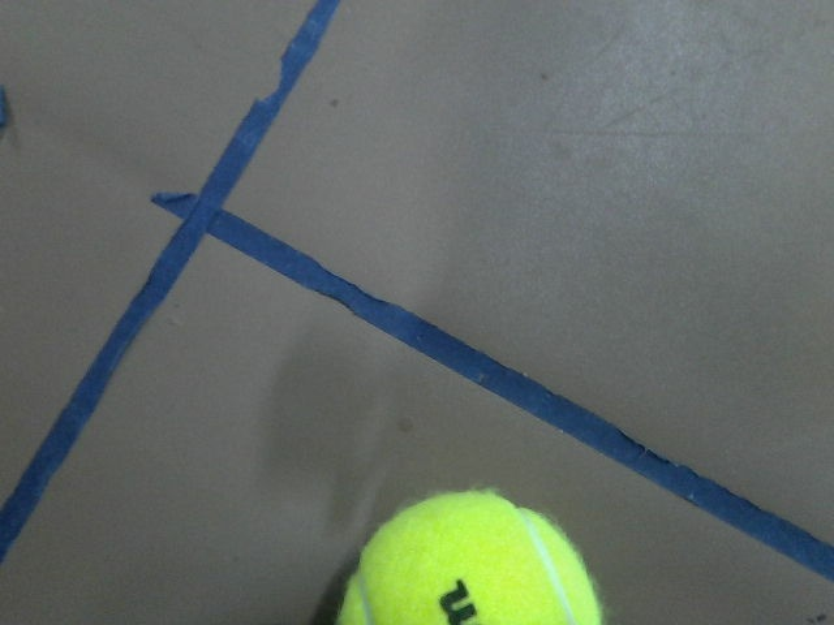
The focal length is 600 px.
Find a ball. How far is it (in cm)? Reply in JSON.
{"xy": [461, 559], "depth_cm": 14.4}
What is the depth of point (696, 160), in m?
0.21
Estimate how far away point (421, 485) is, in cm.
20.0
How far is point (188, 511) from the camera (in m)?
0.20
